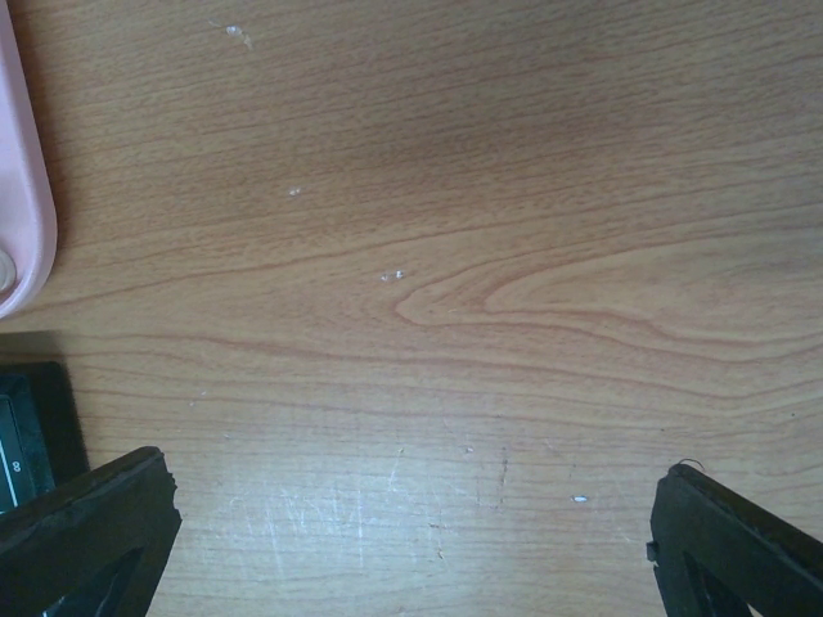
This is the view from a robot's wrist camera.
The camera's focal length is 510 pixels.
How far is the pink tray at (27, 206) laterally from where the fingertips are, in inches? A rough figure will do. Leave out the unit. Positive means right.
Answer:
-5
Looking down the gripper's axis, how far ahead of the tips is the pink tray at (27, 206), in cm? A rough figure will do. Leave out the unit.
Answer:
7
